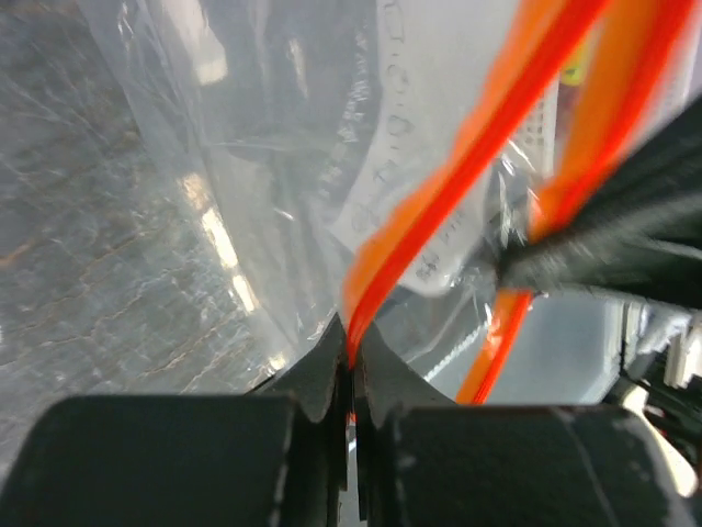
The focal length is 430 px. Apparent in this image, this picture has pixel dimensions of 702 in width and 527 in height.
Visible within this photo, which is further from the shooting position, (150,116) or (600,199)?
(150,116)

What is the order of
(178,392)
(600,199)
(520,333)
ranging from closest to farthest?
(600,199) < (178,392) < (520,333)

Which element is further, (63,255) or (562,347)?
(562,347)

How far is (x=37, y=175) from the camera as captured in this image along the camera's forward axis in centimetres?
24.1

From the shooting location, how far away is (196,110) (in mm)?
285

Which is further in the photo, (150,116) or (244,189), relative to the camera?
(244,189)

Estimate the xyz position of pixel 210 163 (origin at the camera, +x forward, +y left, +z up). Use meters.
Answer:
(0.299, 0.103, 0.071)

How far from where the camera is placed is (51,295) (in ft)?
0.848

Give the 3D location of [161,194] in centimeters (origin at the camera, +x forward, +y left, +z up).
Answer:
(28.5, 13.0, 4.7)

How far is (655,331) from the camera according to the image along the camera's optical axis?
3.422ft

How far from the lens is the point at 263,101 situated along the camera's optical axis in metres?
0.307

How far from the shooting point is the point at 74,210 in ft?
0.837

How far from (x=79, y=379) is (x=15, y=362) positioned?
37 millimetres

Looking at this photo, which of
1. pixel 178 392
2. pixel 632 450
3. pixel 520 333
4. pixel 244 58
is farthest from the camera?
pixel 520 333

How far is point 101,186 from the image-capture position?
0.261 m

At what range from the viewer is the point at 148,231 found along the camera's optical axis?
0.935 feet

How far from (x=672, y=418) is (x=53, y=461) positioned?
3.768 metres

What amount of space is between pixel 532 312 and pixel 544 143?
0.348 meters

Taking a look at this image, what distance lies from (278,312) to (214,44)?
205 millimetres

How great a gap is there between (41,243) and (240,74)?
165 millimetres

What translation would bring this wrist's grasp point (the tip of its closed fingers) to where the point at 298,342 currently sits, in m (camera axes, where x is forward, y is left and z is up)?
(0.237, 0.051, -0.050)

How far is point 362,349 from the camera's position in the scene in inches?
4.27

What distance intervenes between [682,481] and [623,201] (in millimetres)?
3222

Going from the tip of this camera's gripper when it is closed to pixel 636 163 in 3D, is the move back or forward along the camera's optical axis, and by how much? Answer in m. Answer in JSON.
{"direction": "back", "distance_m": 0.031}

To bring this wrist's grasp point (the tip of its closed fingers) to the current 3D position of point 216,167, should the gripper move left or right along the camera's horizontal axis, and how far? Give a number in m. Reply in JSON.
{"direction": "left", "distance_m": 0.098}

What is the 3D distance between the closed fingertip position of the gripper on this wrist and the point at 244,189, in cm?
20.4

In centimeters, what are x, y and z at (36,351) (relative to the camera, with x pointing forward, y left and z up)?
(26.1, 19.7, -5.3)
